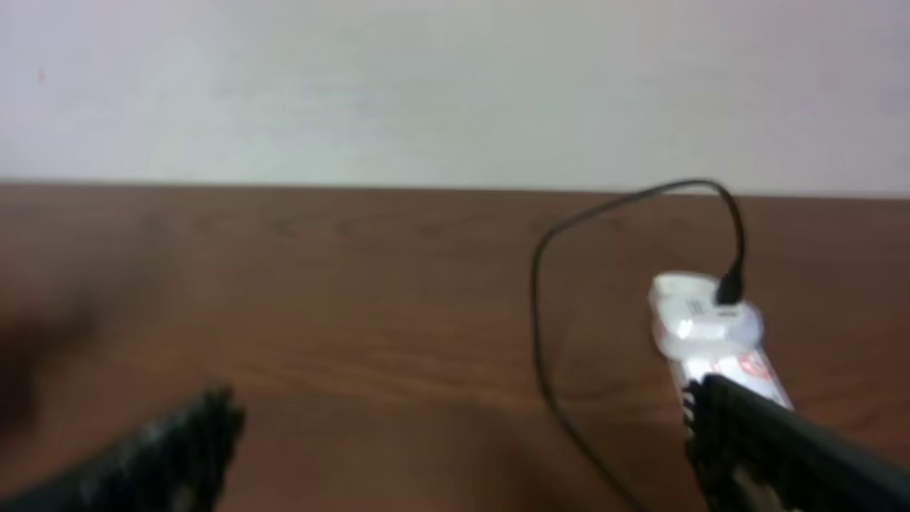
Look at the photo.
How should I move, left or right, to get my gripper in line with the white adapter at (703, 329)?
right

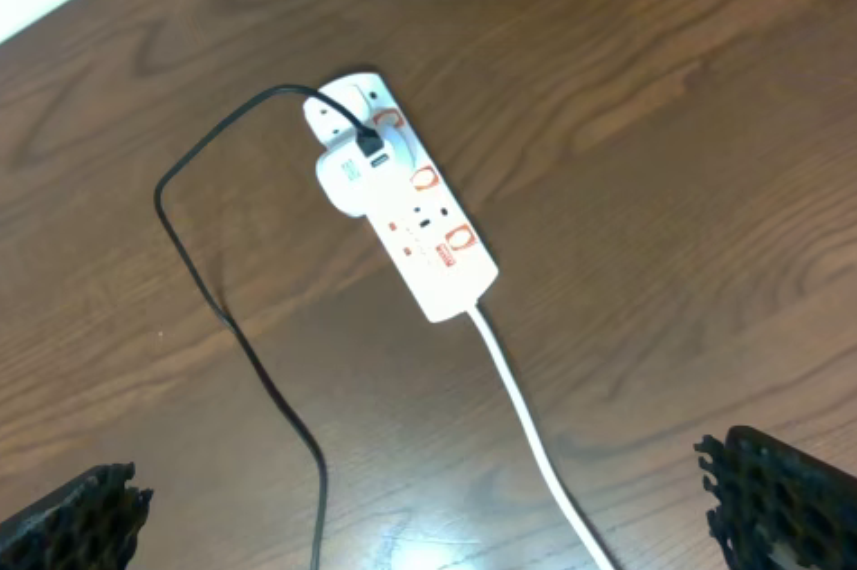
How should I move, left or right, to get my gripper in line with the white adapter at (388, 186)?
left

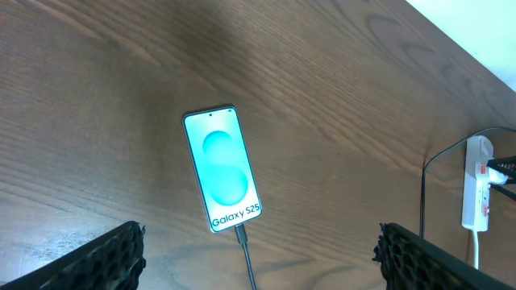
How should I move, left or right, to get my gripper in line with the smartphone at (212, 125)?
left

